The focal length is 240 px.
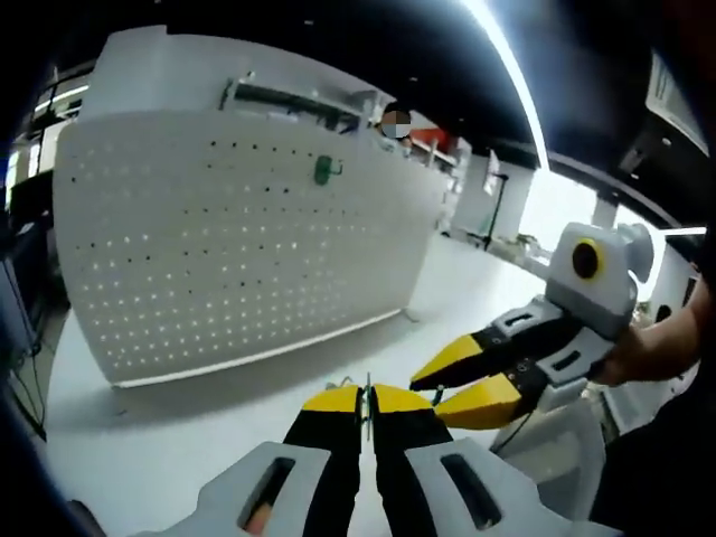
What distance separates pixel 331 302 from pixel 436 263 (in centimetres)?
82.7

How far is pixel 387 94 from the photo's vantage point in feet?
9.27

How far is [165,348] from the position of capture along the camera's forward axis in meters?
0.24

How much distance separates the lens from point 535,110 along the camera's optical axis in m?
1.78

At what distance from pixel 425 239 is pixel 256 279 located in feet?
1.34

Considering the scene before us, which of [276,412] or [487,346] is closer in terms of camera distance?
[487,346]

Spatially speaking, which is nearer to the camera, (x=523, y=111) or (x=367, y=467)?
(x=367, y=467)

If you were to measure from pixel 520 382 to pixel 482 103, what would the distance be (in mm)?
4032

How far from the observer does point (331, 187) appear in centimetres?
32.7

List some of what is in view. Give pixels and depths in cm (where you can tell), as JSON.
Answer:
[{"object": "green hook", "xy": [323, 169], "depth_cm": 30.5}, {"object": "white table", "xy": [168, 437]}, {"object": "white pegboard mounting plate", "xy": [224, 258], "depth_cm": 26.5}]

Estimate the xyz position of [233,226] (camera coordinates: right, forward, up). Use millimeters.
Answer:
(-157, 256, 58)

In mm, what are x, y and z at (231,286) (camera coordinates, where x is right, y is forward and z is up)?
(-177, 288, -17)

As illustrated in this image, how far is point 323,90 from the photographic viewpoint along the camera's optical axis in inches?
91.10

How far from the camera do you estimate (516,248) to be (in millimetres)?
2790

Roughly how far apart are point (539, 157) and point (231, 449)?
5.12 meters

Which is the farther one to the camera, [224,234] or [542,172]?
[542,172]

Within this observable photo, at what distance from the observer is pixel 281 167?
263 millimetres

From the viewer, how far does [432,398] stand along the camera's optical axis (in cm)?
36.9
